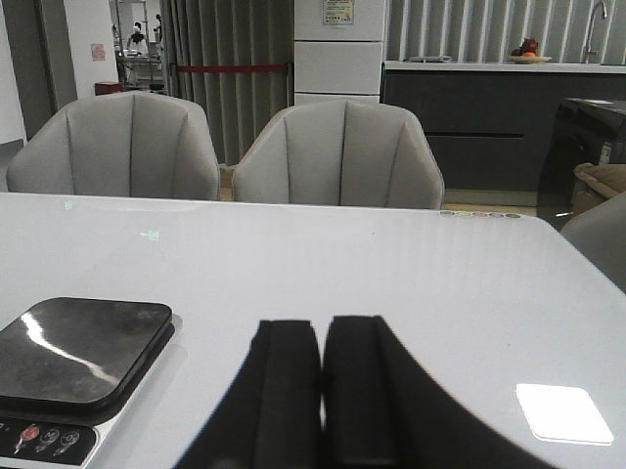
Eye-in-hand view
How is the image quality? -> Bright, with blurry gripper fingers up close
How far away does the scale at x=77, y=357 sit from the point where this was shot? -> The scale at x=77, y=357 sits about 39.0 cm away.
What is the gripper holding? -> Nothing
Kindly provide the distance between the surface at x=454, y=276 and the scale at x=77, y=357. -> It comes to 44.0 cm.
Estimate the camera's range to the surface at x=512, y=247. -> It's 71.2 cm away.
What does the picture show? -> Dark gripper fingers reach over a white table with a flat black-topped device on it, with grey chairs and a kitchen area behind.
